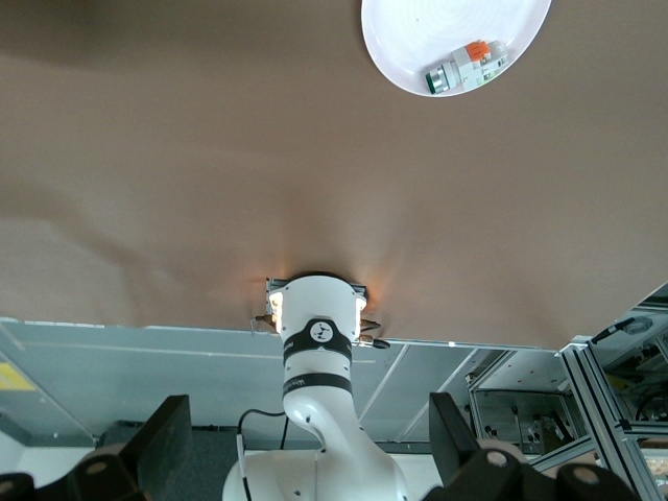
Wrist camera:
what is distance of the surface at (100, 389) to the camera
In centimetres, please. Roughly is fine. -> around 288 cm
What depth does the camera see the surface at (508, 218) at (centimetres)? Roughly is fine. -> around 64 cm
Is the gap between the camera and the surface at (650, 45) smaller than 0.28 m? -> no
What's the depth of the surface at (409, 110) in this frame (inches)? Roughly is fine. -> around 19 in
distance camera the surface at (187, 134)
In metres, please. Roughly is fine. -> around 0.51 m
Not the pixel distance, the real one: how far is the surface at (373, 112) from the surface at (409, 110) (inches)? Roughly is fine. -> around 2 in
